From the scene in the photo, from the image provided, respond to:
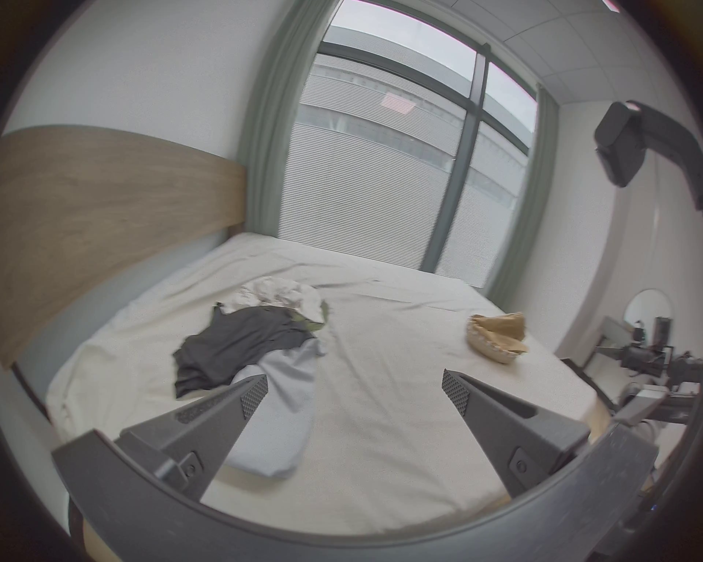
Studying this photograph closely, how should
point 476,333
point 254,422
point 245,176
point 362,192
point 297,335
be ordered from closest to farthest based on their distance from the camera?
1. point 254,422
2. point 297,335
3. point 476,333
4. point 245,176
5. point 362,192

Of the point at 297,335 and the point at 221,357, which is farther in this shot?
the point at 297,335

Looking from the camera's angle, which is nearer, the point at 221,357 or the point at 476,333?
the point at 221,357

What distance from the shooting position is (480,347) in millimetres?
600

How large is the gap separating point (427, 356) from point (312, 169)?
142.4 cm

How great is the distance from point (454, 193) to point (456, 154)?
0.392 m

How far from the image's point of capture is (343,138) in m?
1.229

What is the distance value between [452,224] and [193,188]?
70.29 inches

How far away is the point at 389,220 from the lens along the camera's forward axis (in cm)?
153.7

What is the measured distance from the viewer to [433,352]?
1.913 feet

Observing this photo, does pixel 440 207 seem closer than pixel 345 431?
No

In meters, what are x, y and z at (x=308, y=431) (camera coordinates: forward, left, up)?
(0.277, 0.074, -0.266)

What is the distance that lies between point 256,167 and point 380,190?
94.3 centimetres

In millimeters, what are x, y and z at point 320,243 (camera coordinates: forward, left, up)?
(1511, 243, 304)

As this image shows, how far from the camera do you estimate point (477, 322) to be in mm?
641

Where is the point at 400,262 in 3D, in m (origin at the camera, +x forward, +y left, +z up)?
(1.687, -0.447, 0.168)

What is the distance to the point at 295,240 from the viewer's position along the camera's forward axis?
1.470 metres

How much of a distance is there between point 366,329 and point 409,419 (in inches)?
12.71

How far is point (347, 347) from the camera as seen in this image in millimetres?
522

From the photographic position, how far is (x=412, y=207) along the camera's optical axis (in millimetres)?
1522

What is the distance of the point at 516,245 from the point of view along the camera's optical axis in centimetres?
152.1

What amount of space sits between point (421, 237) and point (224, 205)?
1541mm

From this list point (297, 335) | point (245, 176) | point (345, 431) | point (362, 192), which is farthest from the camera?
point (362, 192)
